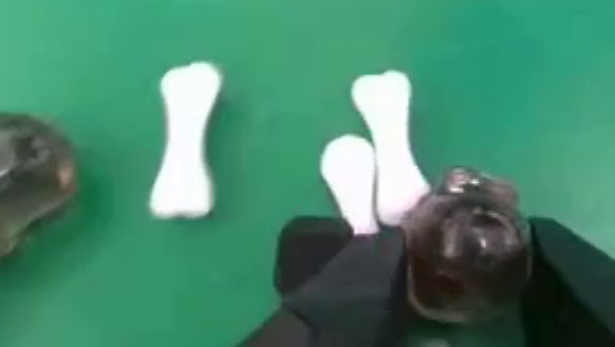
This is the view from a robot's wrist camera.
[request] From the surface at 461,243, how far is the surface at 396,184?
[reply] 1.8 cm
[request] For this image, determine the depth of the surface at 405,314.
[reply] 9.7 cm
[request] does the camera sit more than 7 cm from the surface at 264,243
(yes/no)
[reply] yes
